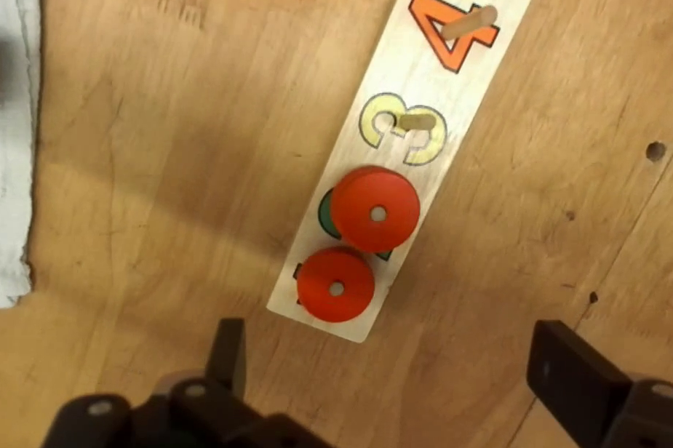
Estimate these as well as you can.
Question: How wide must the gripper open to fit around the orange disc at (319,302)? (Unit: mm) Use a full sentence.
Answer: The orange disc at (319,302) is roughly 36 mm across.

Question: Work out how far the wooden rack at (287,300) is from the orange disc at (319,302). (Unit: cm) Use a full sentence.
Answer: The distance from the wooden rack at (287,300) to the orange disc at (319,302) is 2.2 cm.

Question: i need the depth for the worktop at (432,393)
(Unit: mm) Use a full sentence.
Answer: The worktop at (432,393) is at a depth of 292 mm.

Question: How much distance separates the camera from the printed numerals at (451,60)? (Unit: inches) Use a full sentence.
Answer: The printed numerals at (451,60) is at a depth of 9.2 in.

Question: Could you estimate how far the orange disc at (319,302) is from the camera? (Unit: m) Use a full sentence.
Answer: The distance between the lens and the orange disc at (319,302) is 0.252 m.

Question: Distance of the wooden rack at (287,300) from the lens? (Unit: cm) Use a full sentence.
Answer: The distance from the camera to the wooden rack at (287,300) is 26.8 cm.

